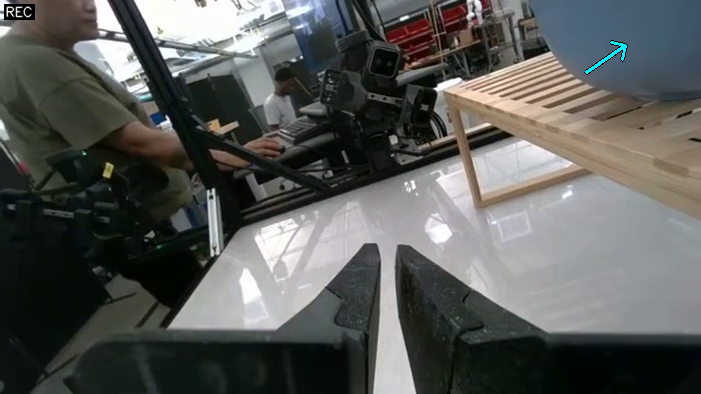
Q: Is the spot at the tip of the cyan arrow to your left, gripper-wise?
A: No
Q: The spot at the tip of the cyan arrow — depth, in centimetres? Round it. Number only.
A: 16
